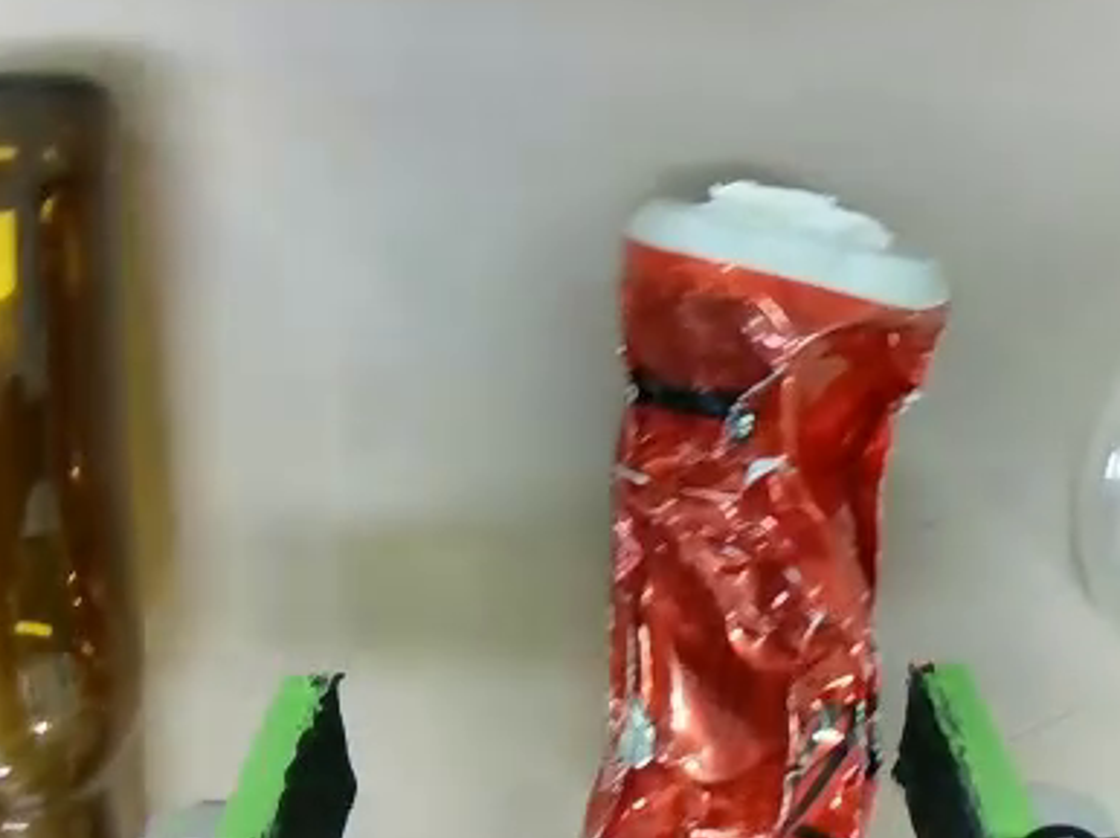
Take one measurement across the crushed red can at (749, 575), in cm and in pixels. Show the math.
Real span ~ 4.3 cm
Endpoints: (614, 565), (874, 586)
Span in the image = sqrt((874 - 614)**2 + (586 - 565)**2) = 261 px
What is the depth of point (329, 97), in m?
0.174
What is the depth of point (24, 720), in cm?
15.1
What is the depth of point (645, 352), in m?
0.160
